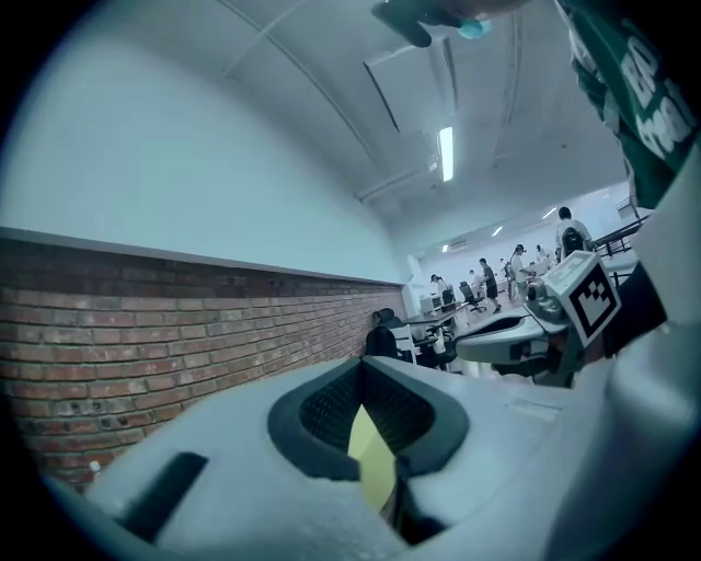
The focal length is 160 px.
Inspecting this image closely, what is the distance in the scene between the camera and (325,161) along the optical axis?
1777mm

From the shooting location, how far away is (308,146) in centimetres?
150.1

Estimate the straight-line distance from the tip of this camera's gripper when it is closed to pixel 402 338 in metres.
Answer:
1.557

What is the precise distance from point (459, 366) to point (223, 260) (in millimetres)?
2630

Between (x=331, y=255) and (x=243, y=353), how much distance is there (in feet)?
3.022

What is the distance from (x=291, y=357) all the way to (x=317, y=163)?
6.000 feet

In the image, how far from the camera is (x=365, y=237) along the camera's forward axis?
2178 mm

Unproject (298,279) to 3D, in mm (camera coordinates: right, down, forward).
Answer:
(-386, 22, 1124)

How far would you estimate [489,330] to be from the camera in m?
0.181

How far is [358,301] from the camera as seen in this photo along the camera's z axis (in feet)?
5.843

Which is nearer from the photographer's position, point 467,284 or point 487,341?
point 487,341

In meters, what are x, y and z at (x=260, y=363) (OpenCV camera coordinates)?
(-0.468, 0.433, 0.710)

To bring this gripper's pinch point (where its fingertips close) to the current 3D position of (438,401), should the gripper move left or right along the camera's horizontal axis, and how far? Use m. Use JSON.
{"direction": "right", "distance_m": 0.028}

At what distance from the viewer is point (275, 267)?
0.847 m

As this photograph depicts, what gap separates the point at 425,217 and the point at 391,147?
5.857 ft

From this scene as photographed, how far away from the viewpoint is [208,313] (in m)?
0.579

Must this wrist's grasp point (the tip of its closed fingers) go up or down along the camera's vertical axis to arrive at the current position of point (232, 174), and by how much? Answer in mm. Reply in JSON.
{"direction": "up", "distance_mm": 596}

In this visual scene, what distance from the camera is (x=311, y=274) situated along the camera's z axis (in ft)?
3.707

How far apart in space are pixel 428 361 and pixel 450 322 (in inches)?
105.33

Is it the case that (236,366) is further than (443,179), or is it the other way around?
(443,179)

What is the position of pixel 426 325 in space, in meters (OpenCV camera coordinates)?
(0.939, 0.636, 1.997)

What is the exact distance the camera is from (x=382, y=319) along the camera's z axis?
187.4 centimetres

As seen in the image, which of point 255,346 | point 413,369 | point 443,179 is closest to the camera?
point 413,369

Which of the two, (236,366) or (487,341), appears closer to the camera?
(487,341)

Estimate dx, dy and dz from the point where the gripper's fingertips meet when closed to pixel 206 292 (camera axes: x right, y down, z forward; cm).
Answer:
(-66.3, 1.4, 48.4)

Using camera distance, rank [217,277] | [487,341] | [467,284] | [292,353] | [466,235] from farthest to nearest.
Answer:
[467,284] → [466,235] → [292,353] → [217,277] → [487,341]

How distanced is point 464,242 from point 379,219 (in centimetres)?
342.3
